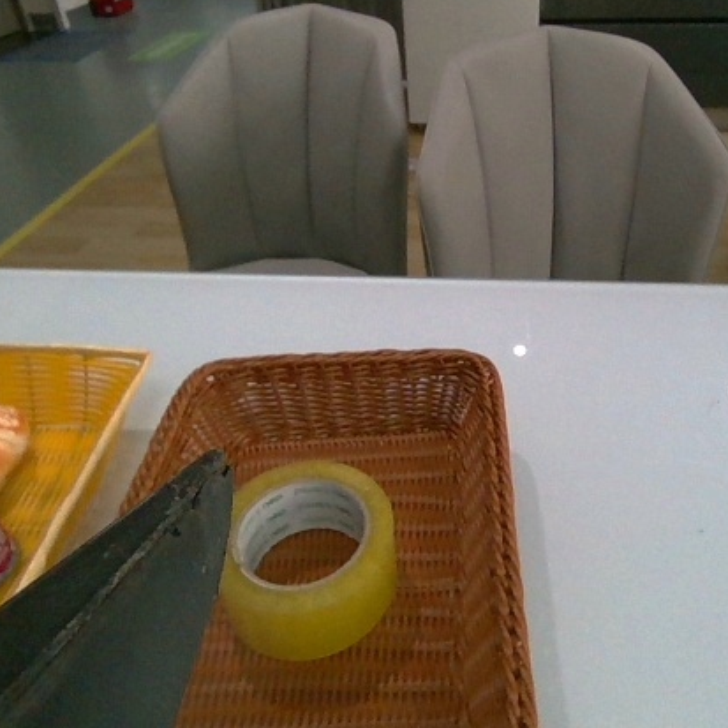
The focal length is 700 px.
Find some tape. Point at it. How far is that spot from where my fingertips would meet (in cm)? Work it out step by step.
Where the fingertips would meet: at (519, 471), depth ≈ 10.0 cm
Tape: at (312, 621), depth ≈ 38.0 cm
Forward = object depth − fingertip depth = 38.0 − 10.0 = 28.0 cm
Right of the fingertips ≈ -9.0 cm
Down from the fingertips ≈ 14.5 cm
Distance = √(forward² + right² + down²) = √(28.0² + (-9.0)² + 14.5²) = 32.8 cm
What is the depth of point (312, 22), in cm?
116.3
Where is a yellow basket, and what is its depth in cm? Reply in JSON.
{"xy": [73, 392], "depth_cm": 59.2}
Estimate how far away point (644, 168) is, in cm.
106.3
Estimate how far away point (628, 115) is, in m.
1.04
